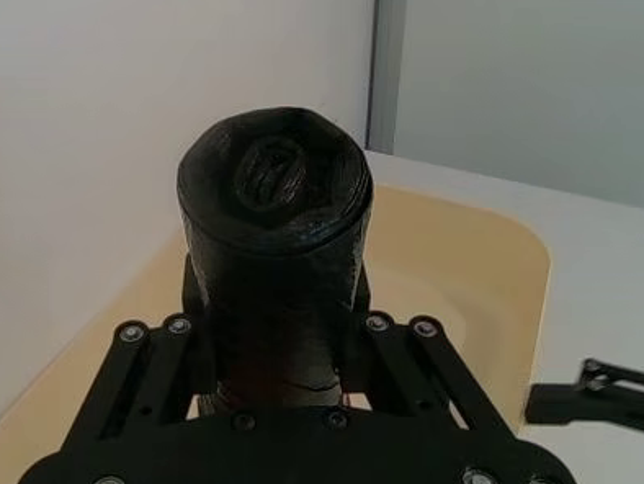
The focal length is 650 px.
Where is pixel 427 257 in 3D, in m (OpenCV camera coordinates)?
(0.086, 0.012, 0.547)

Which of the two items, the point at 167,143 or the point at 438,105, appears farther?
the point at 438,105

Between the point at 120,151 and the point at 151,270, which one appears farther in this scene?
the point at 151,270

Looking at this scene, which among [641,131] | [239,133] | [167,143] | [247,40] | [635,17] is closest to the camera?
[239,133]

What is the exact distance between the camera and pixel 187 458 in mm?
106

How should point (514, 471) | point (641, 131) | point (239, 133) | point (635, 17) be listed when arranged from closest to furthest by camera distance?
point (514, 471) → point (239, 133) → point (635, 17) → point (641, 131)

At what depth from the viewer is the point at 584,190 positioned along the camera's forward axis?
2.757ft

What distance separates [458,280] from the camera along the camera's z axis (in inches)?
21.30

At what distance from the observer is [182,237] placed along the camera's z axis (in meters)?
0.465

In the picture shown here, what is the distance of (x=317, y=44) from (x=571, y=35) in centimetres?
31.0

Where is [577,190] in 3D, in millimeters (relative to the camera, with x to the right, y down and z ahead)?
(319, -66, 842)

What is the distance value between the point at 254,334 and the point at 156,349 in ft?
0.075

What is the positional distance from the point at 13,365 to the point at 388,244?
12.55 inches

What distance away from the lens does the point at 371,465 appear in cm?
10.6

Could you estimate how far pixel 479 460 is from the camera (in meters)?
0.108

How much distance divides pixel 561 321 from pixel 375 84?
0.425 metres

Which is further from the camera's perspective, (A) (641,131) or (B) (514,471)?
(A) (641,131)

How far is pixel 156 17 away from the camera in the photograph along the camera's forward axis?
1.255 ft

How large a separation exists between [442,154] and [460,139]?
3.1cm

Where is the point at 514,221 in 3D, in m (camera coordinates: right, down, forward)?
(0.143, -0.016, 0.500)

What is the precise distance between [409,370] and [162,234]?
33.0cm

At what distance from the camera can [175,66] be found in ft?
1.358

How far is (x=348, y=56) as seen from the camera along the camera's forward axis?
735 millimetres
